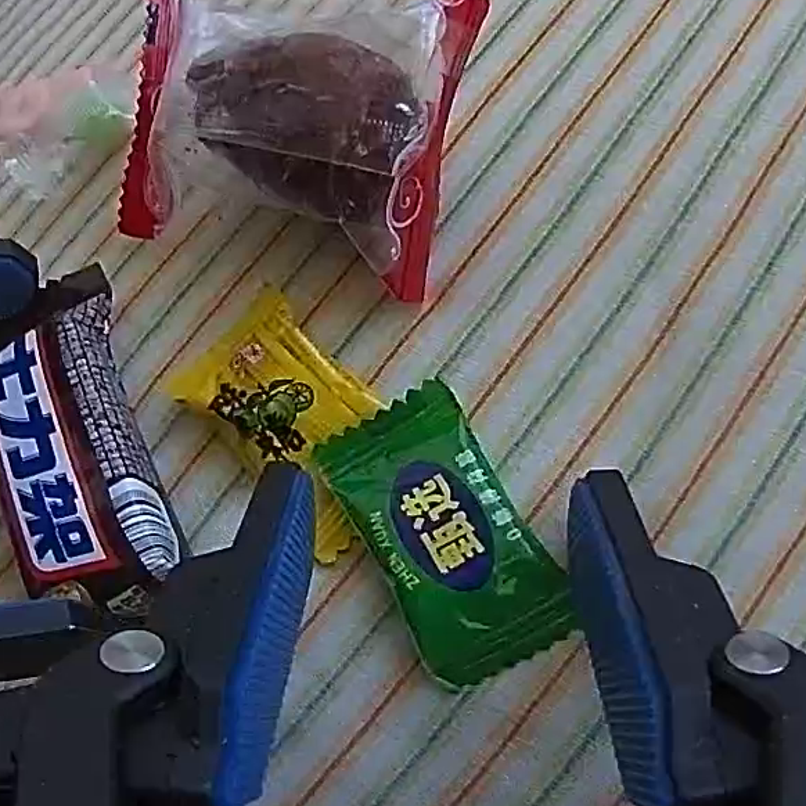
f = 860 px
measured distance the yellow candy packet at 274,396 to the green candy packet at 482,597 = 49 mm
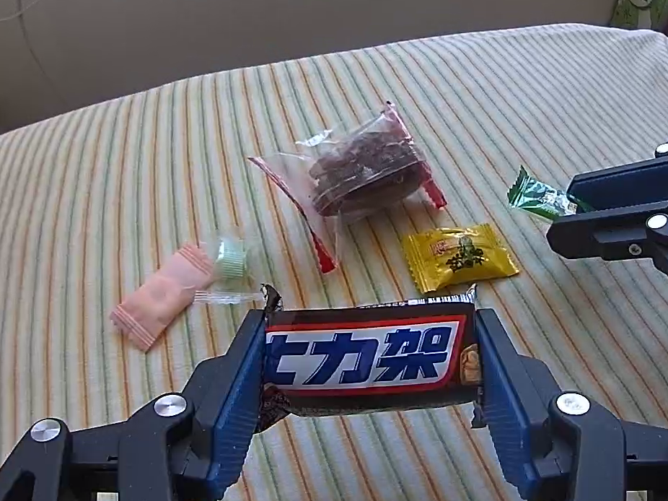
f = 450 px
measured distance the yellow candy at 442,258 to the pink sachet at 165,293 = 113 mm
